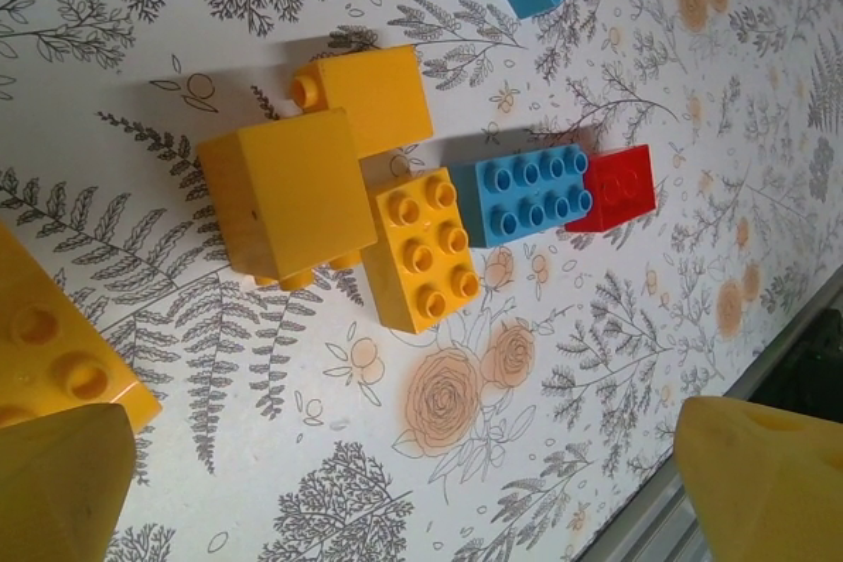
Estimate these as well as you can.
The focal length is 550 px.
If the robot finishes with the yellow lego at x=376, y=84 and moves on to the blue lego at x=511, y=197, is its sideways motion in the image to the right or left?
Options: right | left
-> right
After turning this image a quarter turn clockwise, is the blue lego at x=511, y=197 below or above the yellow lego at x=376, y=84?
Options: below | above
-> below
